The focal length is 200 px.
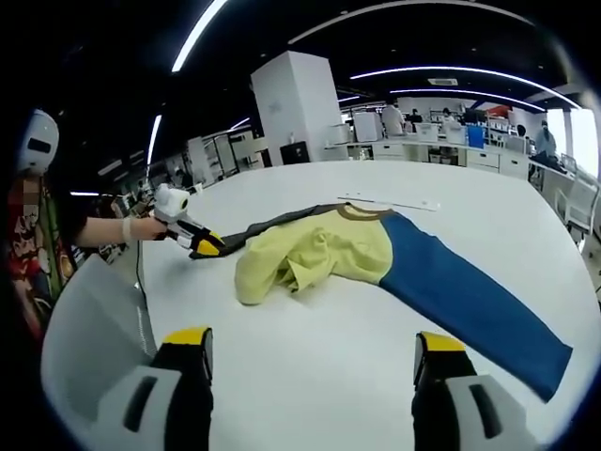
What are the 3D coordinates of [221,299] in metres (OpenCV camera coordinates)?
(-0.148, 0.098, 0.294)

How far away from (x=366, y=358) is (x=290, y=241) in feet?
0.657

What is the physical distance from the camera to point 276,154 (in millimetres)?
3168

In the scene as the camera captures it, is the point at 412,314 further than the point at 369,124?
No

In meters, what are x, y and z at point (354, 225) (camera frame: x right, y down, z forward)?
(0.091, -0.030, 0.405)

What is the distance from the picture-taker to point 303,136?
2.688m

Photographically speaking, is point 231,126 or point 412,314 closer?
point 412,314

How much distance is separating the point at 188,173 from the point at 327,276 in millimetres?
6218

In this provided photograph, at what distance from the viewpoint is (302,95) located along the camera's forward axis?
239.1cm

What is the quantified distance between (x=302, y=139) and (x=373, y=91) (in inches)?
184.57

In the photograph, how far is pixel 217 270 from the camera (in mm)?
374

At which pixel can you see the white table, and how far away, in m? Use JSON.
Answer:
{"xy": [310, 395], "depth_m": 0.145}

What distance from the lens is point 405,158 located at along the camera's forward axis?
2053mm

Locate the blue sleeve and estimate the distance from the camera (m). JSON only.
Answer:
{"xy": [470, 296], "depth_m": 0.186}

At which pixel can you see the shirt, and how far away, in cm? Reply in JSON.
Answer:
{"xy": [319, 258], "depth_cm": 29.6}

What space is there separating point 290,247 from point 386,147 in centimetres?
229.7

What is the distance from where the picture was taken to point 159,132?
11.541 ft

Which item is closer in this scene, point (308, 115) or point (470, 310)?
point (470, 310)

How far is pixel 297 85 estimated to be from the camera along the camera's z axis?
7.461 ft

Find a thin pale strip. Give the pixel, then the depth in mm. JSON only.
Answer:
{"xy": [390, 202], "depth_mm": 484}

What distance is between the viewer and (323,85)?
2.610 m
